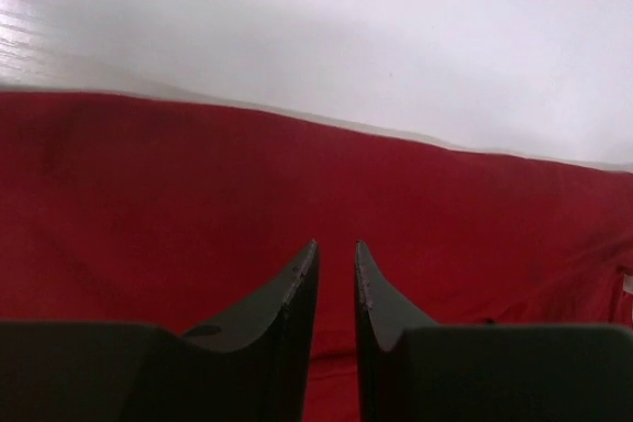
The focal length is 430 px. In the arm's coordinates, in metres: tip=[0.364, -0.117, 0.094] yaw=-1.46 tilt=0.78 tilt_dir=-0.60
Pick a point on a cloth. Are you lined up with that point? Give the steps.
Cloth: pixel (147, 210)
Where the gripper would land if lowered vertically: (256, 193)
Gap right in the picture ≈ -0.049 m
Gap up in the picture ≈ 0.000 m
Picture right, in the arm's axes = (cos(yaw), sin(yaw)) = (cos(-1.46), sin(-1.46)) = (0.111, -0.994)
Picture up, in the arm's axes = (-sin(yaw), cos(yaw)) = (0.994, 0.111)
Move = gap right × picture right + gap up × picture up = -0.049 × (0.111, -0.994) + 0.000 × (0.994, 0.111) = (-0.005, 0.049) m
Goal = tip + move = (0.364, -0.117) + (-0.005, 0.049) = (0.359, -0.068) m
Length of the move = √((-0.005)² + 0.049²) = 0.049 m
Lined up (within 0.02 m)? 0.049 ≥ 0.02, so no
